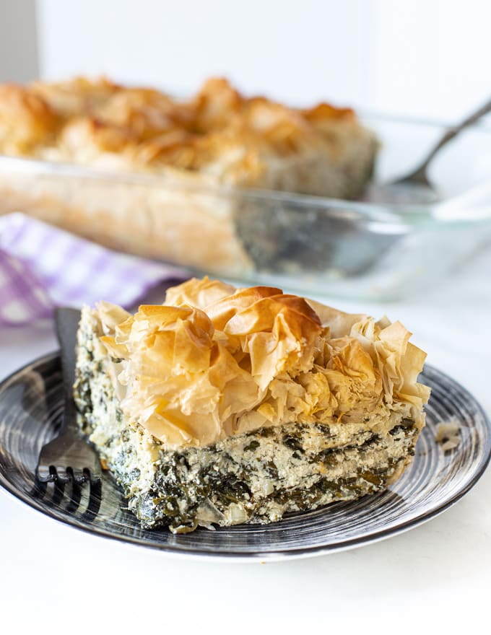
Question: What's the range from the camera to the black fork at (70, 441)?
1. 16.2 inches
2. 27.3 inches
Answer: 1. 16.2 inches

